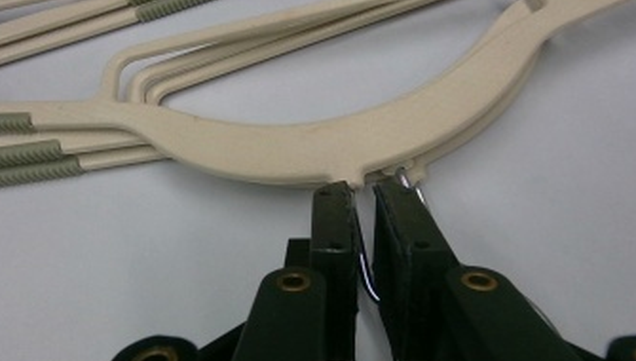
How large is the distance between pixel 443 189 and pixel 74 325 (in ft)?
0.369

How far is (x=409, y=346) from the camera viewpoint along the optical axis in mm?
74

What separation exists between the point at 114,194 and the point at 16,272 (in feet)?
0.122

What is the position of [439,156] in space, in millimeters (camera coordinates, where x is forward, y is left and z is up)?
(116, -34, 7)

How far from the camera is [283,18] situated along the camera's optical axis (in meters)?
0.151

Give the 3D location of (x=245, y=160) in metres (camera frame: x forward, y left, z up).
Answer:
(0.101, 0.017, 0.005)

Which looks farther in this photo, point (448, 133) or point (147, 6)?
point (147, 6)

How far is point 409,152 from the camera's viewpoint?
97mm

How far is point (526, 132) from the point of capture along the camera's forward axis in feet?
0.405

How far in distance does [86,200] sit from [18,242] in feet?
0.081

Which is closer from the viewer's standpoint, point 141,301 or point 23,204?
point 141,301

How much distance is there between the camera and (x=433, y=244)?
0.072m

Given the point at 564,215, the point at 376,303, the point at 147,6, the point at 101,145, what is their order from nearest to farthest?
the point at 376,303 → the point at 564,215 → the point at 101,145 → the point at 147,6

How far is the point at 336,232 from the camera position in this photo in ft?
0.256

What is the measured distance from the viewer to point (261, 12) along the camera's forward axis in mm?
174

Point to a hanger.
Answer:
(325, 143)

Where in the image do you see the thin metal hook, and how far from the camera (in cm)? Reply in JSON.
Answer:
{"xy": [405, 177], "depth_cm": 10.1}

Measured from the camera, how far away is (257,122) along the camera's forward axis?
0.472ft

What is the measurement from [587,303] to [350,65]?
104mm
